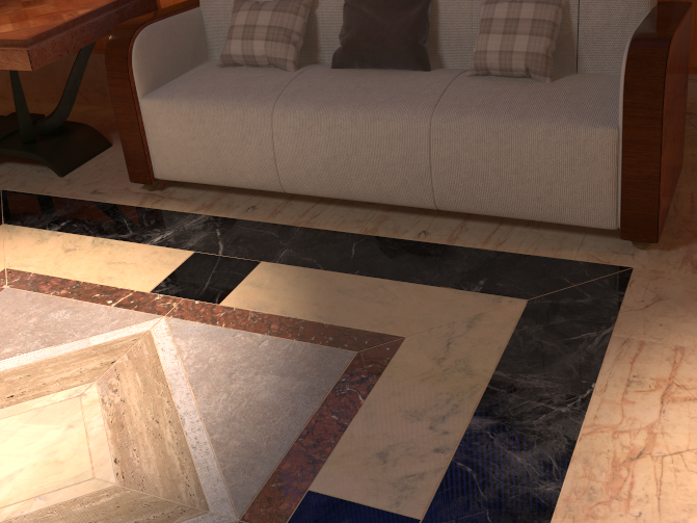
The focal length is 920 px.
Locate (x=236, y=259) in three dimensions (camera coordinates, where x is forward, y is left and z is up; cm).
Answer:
(278, 34, 1)

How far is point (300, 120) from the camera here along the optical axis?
111 inches

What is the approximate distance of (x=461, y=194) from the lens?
2702mm

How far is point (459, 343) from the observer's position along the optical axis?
7.52ft

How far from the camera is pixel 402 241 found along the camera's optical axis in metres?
2.77

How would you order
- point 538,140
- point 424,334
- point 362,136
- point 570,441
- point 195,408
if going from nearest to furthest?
point 570,441 → point 195,408 → point 424,334 → point 538,140 → point 362,136

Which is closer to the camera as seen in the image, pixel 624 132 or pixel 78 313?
pixel 624 132

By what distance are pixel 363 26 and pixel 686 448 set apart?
1.64 meters

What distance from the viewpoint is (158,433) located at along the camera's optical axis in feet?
6.92

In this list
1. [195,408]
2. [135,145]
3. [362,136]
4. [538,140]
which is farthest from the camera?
[135,145]

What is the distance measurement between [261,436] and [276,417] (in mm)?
67

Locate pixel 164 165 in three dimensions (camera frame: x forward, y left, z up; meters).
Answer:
(3.16, 0.64, 0.33)

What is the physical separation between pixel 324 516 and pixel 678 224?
1443mm

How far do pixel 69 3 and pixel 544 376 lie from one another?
2.31m

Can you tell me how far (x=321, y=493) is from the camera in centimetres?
190

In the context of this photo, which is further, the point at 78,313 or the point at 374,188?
the point at 374,188

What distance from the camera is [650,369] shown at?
2132 millimetres

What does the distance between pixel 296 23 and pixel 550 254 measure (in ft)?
3.74

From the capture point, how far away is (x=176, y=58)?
3206 mm

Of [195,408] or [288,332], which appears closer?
[195,408]

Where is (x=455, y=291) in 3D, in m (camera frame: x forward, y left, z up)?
(2.50, -0.29, -0.08)

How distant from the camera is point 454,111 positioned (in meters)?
2.63

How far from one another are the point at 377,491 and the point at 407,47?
1.50 meters
